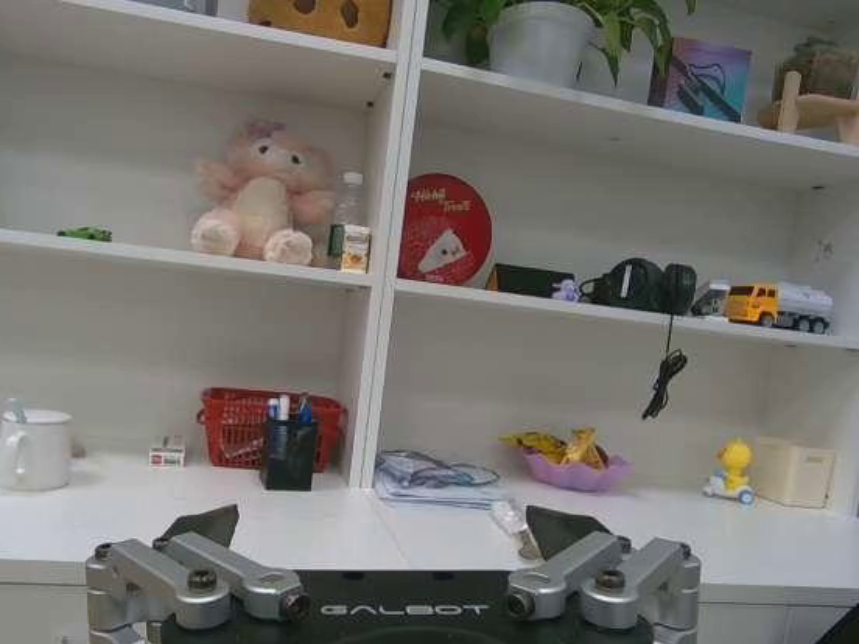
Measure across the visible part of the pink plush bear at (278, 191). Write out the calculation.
Real span ~ 22.3 cm
Edges: (202, 182), (333, 199)
Span in pixels = sqrt((333 - 202)**2 + (199 - 182)**2) = 132 px
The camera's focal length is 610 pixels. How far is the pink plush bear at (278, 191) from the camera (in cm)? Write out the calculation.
Distance from the camera = focal length * real span / span in pixels = 610 * 22.3 / 132 = 103.1 cm
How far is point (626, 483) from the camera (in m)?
1.26
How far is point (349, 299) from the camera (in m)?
1.18
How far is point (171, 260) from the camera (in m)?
0.91
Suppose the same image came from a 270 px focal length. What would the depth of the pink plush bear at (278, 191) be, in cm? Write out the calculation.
Distance from the camera = focal length * real span / span in pixels = 270 * 22.3 / 132 = 45.6 cm
